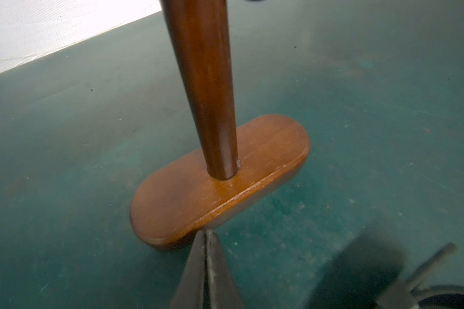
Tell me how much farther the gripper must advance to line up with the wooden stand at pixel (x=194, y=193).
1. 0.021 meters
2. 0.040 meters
1. 0.021 meters
